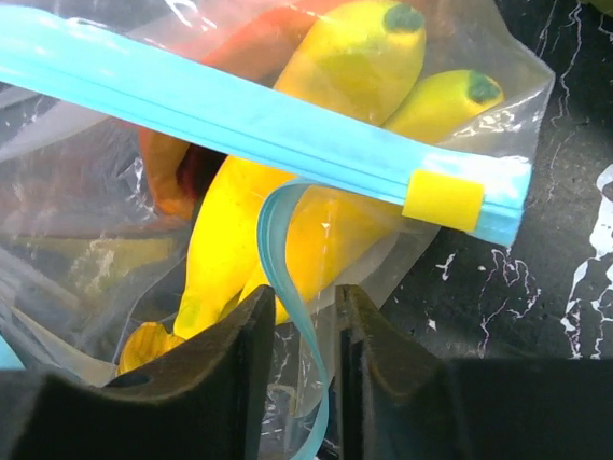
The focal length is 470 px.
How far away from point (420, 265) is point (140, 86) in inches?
8.62

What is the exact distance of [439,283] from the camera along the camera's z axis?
10.46 inches

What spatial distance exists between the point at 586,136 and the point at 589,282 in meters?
0.076

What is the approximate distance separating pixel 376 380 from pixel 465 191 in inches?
1.59

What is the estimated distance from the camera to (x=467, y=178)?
8.7 cm

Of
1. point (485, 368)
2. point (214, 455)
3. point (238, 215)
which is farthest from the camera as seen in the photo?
point (238, 215)

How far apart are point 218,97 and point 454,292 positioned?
214mm

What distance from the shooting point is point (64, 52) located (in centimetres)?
7.6

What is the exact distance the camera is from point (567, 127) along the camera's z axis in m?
0.239

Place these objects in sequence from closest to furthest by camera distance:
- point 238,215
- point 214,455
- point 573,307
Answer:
point 214,455 → point 238,215 → point 573,307

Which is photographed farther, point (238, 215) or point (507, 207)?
point (238, 215)

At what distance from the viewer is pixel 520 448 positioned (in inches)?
1.14

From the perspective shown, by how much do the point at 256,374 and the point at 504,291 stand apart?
0.594ft

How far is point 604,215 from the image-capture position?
0.229 metres

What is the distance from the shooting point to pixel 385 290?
0.278 meters

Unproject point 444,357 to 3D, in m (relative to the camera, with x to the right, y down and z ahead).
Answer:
(0.079, 0.073, 0.262)

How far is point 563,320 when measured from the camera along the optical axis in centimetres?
23.5

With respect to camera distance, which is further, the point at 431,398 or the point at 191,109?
the point at 191,109

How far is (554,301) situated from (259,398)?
0.186 m

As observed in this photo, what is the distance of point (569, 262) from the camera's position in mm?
235

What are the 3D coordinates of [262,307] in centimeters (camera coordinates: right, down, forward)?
(-1.2, 2.1, 12.5)

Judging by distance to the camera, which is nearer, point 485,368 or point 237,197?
point 485,368

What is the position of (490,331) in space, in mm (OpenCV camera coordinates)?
(102, 56, 251)
